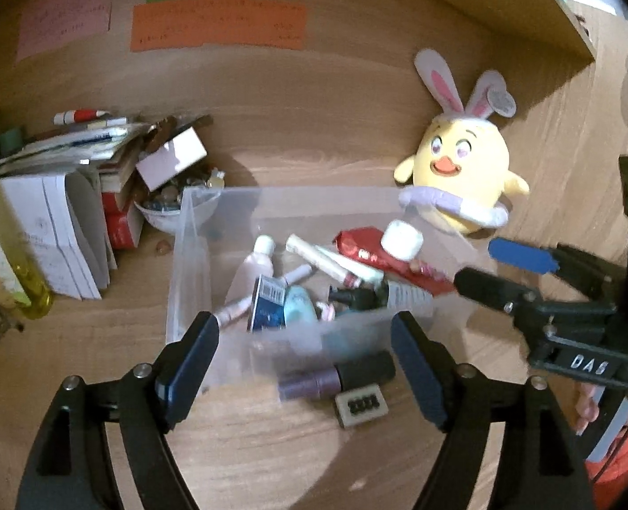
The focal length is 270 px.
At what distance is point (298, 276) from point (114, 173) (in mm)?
203

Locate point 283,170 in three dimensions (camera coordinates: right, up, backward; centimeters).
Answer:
(-4.3, 11.9, -37.1)

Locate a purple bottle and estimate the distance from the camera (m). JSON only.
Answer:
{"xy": [334, 376], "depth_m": 0.178}

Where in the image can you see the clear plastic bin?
[189, 267]

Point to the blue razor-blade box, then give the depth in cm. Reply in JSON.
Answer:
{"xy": [269, 308], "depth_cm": 20.9}

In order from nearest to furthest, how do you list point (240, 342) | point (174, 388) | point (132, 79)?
point (174, 388) < point (240, 342) < point (132, 79)

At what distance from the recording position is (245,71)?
26.4 cm

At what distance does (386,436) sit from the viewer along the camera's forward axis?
166 mm

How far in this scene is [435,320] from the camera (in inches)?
8.03

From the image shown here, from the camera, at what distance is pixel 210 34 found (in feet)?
0.715

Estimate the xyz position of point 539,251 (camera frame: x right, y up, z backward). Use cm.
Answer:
(16.7, 0.0, -15.2)

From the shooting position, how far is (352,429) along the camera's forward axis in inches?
6.65

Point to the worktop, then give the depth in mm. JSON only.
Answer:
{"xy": [260, 455], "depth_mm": 145}

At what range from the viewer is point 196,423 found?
0.153 metres

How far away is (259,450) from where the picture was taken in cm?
14.8

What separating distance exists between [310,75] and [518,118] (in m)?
0.326

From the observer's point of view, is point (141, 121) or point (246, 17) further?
point (141, 121)

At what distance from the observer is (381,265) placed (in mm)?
257

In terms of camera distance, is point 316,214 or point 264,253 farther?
point 316,214

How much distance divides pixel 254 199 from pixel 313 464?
23.1 cm

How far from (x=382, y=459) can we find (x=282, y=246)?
23.4cm
